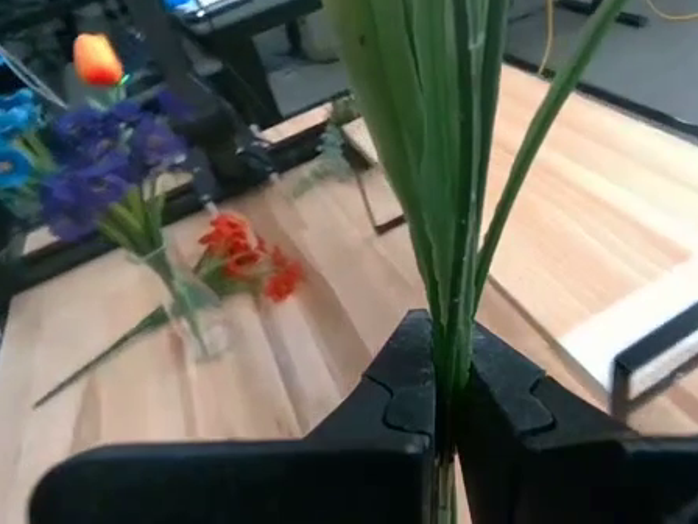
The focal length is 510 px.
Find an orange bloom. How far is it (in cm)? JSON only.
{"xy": [97, 61], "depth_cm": 43.9}
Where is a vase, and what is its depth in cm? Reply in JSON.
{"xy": [190, 300], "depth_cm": 50.6}
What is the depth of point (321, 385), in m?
0.475
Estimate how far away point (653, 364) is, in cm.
22.0
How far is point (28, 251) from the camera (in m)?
0.776
